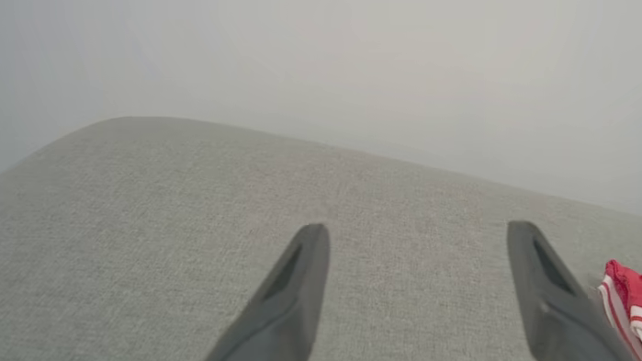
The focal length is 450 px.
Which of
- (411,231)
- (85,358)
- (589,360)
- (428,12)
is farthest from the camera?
(428,12)

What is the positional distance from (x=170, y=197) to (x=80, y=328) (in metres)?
0.118

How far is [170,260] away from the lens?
0.975 ft

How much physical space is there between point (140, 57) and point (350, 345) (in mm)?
557

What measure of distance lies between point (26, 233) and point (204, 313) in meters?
0.133

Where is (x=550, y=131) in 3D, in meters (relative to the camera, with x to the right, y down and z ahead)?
(0.334, -0.071, 0.605)

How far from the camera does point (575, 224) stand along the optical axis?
34.5 centimetres

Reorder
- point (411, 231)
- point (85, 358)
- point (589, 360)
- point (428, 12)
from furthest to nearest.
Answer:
point (428, 12)
point (411, 231)
point (85, 358)
point (589, 360)

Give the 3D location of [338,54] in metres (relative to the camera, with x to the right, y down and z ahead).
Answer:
(0.024, -0.170, 0.610)

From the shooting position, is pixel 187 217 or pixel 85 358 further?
pixel 187 217

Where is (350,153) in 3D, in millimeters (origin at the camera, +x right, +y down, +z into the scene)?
(29, -26, 436)

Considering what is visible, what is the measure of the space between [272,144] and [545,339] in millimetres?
386

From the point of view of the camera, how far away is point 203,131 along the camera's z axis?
460 mm

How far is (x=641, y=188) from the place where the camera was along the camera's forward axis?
625 millimetres

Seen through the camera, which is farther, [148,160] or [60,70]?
[60,70]

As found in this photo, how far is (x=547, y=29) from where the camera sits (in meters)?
0.533

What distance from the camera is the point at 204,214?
339 millimetres

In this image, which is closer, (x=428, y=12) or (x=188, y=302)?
(x=188, y=302)

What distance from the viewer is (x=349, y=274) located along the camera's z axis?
290 mm

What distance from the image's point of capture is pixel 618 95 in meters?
0.557

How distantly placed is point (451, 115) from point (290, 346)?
23.01 inches

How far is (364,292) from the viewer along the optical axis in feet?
0.914
